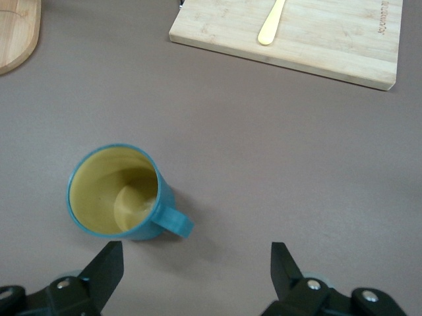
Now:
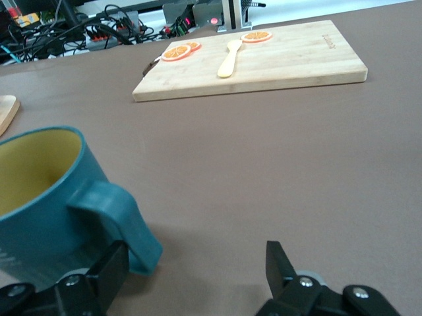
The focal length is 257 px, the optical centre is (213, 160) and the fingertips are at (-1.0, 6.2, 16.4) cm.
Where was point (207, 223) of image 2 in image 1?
[222, 202]
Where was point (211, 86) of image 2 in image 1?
[249, 52]
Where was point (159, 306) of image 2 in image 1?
[186, 251]
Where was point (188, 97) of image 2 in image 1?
[223, 53]
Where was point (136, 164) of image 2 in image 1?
[170, 129]
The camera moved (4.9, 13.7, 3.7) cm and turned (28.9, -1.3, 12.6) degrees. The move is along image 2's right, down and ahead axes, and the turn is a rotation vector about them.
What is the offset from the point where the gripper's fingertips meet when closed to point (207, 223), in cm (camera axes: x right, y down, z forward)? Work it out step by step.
Same point in image 1: (222, 202)
Lens distortion: small
Corrected for the turn = (222, 202) rotated by (-28.9, 1.3, -12.6) degrees = (259, 356)
Parallax in y = 356 - 223 = 133 px
Pixels from centre = 356 - 160 = 196 px
Depth = (focal length * move down - pixels from centre * move ahead) / parallax = (257 * 13.7 - 196 * 3.7) / 133 = (3520.9 - 725.2) / 133 = 2795.7 / 133 = 21.0 cm
Right of the camera = (x - centre x) * depth / focal length = (207 - 213) * 21.0 / 257 = -0.5 cm
Down from the camera = (y - centre y) * depth / focal length = (223 - 160) * 21.0 / 257 = 5.1 cm
Offset = (right, down, depth) - fingertips = (-0.5, 5.1, 21.0) - (-1.0, 6.2, 16.4) = (0.5, -1.1, 4.6) cm
Between the fingers? no
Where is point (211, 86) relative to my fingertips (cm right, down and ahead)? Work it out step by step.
Same point in image 1: (249, 52)
Lens distortion: small
Corrected for the turn = (249, 52) rotated by (-28.9, 1.3, -12.6) degrees = (243, 181)
Parallax in y = 181 - 86 = 95 px
Pixels from centre = 181 - 160 = 21 px
Depth = (focal length * move down - pixels from centre * move ahead) / parallax = (257 * 13.7 - 21 * 3.7) / 95 = (3520.9 - 77.7) / 95 = 3443.2 / 95 = 36.2 cm
Right of the camera ~ -0.1 cm
Down from the camera ~ -10.5 cm
Offset = (right, down, depth) - fingertips = (-0.1, -10.5, 36.2) - (-1.0, 6.2, 16.4) = (0.9, -16.7, 19.8) cm
Between the fingers? no
